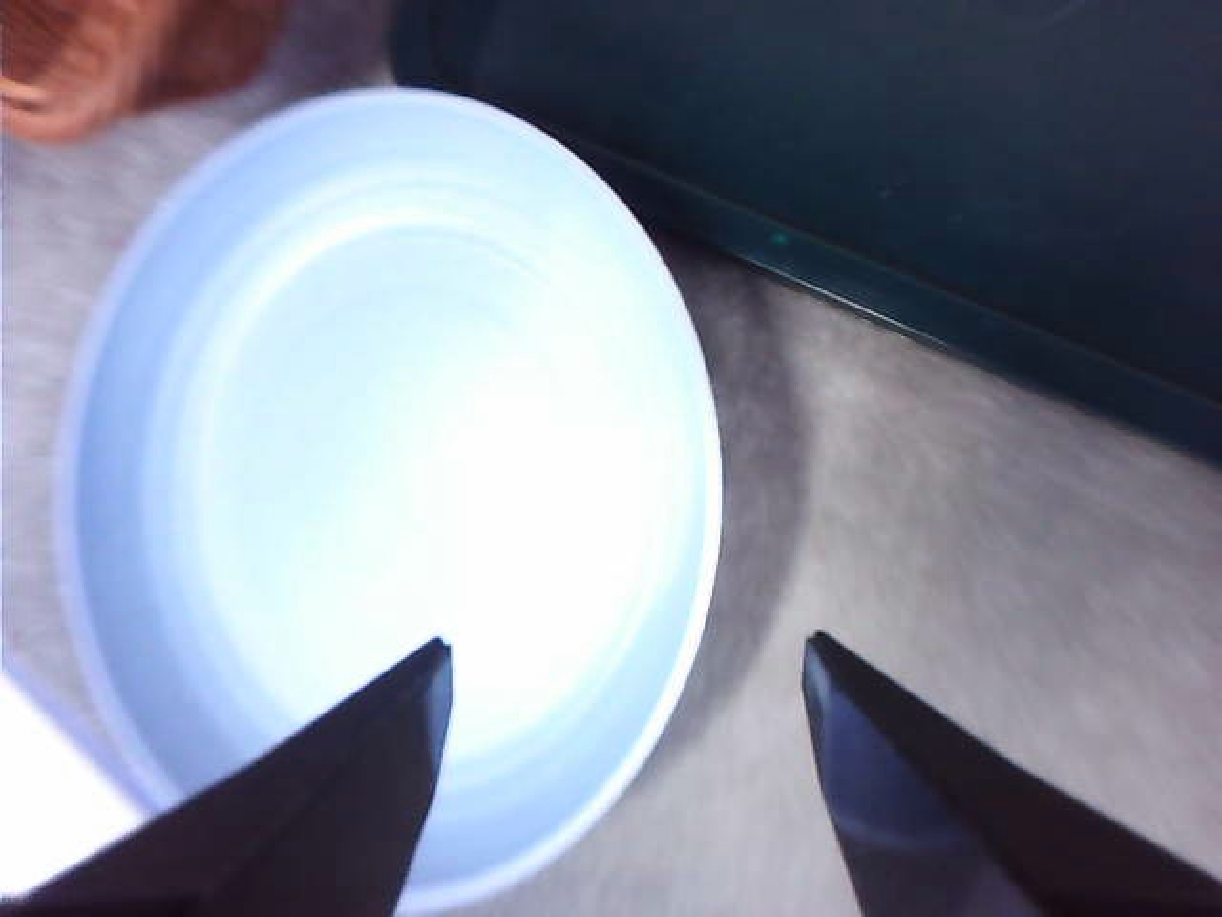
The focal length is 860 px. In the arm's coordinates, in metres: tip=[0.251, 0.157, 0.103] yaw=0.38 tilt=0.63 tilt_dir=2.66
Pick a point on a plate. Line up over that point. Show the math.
Plate: at (170, 344)
Where the gripper would land: (779, 616)
Offset right in the picture ≈ -0.177 m
Offset up in the picture ≈ 0.072 m
Picture right, in the arm's axes = (cos(yaw), sin(yaw)) = (cos(0.38), sin(0.38)) = (0.929, 0.371)
Picture up, in the arm's axes = (-sin(yaw), cos(yaw)) = (-0.371, 0.929)
Move = offset right × picture right + offset up × picture up = -0.177 × (0.929, 0.371) + 0.072 × (-0.371, 0.929) = (-0.191, 0.001) m
Goal = tip + move = (0.251, 0.157) + (-0.191, 0.001) = (0.060, 0.158) m
Distance to move = √((-0.191)² + 0.001²) = 0.191 m
Lined up before the move (within 0.02 m)? 0.191 ≥ 0.02, so no
